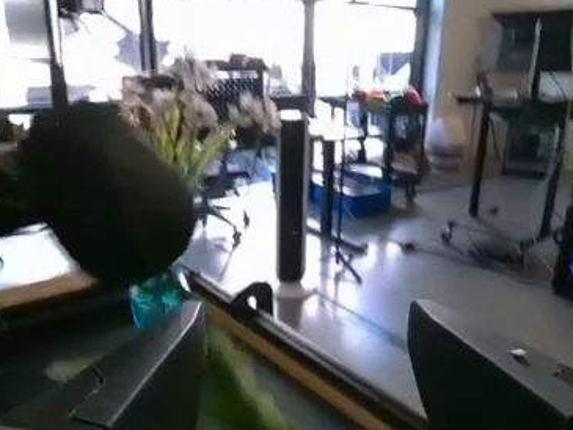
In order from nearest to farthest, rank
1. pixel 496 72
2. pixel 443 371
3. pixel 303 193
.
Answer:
pixel 443 371 < pixel 303 193 < pixel 496 72

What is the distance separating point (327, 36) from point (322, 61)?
0.218 meters

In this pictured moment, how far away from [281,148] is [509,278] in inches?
61.97

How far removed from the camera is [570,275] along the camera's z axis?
109.76 inches

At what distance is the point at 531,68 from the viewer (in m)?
2.952

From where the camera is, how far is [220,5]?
3864 millimetres

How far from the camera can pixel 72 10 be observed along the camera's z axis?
119.4 cm

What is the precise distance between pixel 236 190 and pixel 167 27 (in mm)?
1261

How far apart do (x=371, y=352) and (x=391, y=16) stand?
3.734m

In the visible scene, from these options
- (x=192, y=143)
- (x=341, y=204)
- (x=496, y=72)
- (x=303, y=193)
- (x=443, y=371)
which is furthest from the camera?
(x=341, y=204)

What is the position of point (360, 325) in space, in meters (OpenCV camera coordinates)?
(0.355, 0.536, 2.467)

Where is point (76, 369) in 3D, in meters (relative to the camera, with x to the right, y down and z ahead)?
(-0.247, 0.181, 0.580)

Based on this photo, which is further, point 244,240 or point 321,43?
point 321,43

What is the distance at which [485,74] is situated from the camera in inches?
137.99

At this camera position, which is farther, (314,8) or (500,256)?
(314,8)

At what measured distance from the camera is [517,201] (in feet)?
13.750

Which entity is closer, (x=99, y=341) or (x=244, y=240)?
(x=99, y=341)

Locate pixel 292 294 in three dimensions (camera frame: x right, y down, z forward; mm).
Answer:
(32, 433, 2780)

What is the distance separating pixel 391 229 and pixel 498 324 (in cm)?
147.6

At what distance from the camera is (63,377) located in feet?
1.854

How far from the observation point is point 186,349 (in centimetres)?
8.6

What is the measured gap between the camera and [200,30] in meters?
3.806

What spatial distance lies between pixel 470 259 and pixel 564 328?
89.2 cm
